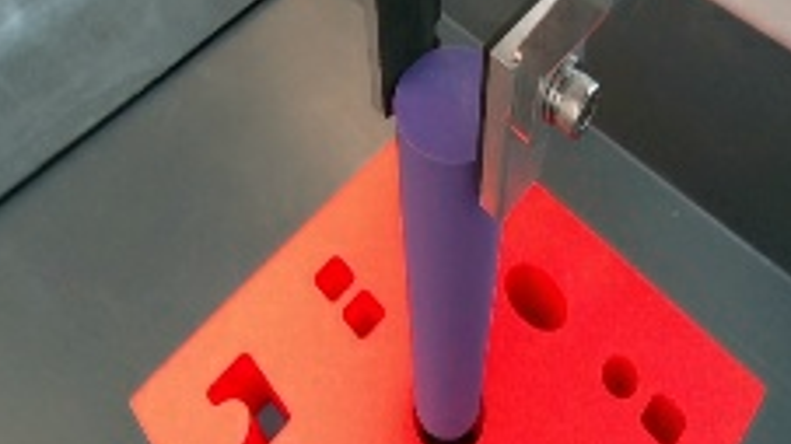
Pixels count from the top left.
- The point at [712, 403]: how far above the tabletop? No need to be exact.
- Its height is 0.05 m.
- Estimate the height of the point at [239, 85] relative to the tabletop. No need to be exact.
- It's 0.00 m up.
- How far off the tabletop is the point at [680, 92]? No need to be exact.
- It's 0.05 m up.
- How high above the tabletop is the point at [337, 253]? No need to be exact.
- It's 0.05 m up.
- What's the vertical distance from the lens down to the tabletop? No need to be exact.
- The camera is at 0.31 m.
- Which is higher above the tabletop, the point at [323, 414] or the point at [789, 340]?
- The point at [323, 414] is higher.
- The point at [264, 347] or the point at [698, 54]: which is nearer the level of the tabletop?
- It's the point at [264, 347].
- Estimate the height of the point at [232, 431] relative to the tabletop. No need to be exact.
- It's 0.05 m up.
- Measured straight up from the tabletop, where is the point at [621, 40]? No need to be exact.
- Its height is 0.06 m.
